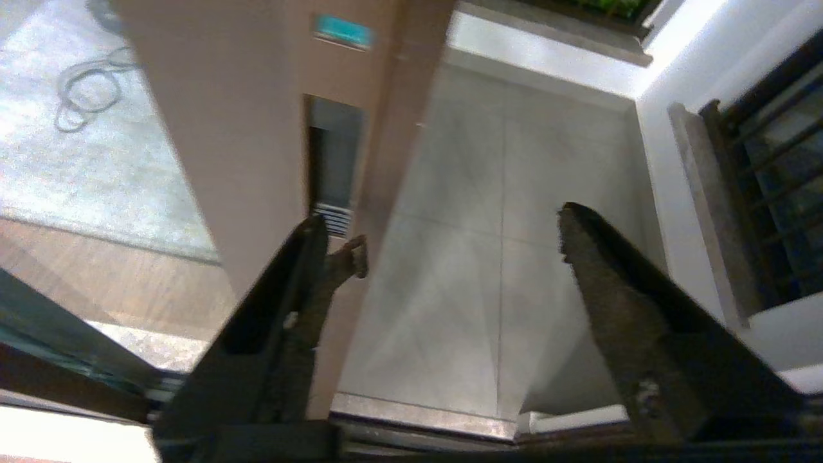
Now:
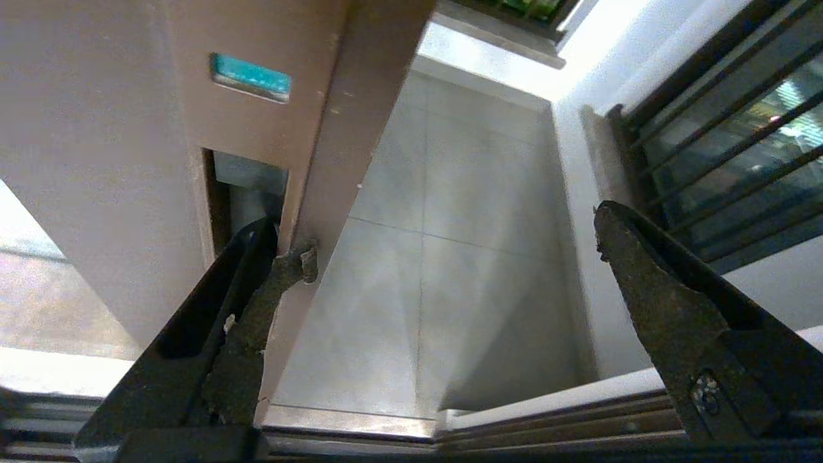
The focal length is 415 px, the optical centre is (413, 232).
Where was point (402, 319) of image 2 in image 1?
[484, 320]
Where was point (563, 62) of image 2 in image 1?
[650, 58]
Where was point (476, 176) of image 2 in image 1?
[555, 179]
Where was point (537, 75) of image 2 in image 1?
[621, 74]
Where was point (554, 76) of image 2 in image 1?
[639, 74]
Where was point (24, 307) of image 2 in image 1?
[157, 296]
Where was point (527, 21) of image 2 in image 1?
[610, 19]
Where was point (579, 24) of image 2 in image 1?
[668, 18]
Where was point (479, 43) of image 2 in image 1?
[559, 45]
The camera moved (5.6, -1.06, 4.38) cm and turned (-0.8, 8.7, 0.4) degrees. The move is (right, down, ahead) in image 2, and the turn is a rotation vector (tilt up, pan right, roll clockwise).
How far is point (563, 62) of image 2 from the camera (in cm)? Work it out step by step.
Match in image 1: (650, 58)
Lens distortion: small
Corrected for the turn = (650, 58) rotated by (0.8, -8.7, -0.4) degrees = (572, 62)
Disparity in x = 572 − 563 = 9 px, too small to triangulate
Estimated depth ≈ 164.2 cm
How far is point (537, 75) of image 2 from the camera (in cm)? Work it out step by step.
Match in image 1: (621, 74)
Lens distortion: small
Corrected for the turn = (621, 74) rotated by (0.8, -8.7, -0.4) degrees = (547, 76)
Disparity in x = 547 − 537 = 10 px
Pixels from centre = 547 − 413 = 134 px
Depth = (focal length × move right − pixels from centre × move ahead) / disparity = (415 × 5.6 − 134 × 4.38) / 10 = (2324 − 586.92) / 10 = 1737.08 / 10 = 173.7 cm
